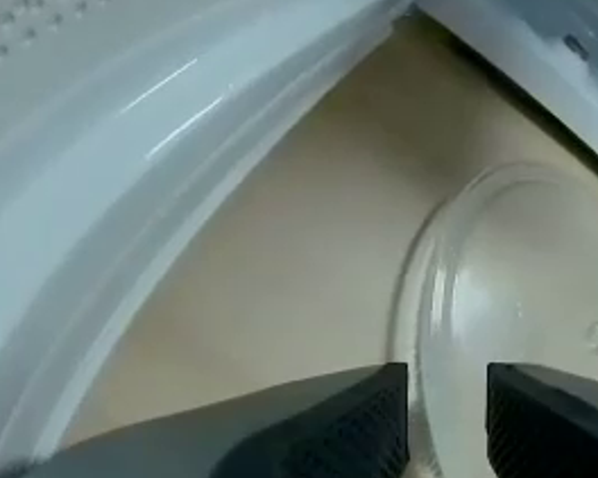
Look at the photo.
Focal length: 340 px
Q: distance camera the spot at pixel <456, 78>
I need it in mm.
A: 201 millimeters
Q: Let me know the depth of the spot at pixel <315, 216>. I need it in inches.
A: 5.3 inches
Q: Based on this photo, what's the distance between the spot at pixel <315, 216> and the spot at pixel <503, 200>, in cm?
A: 10.8 centimeters
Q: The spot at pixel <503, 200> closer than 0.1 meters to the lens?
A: no
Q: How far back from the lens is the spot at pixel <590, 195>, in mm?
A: 192 millimeters
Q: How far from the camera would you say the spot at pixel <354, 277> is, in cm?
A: 12.8 centimeters
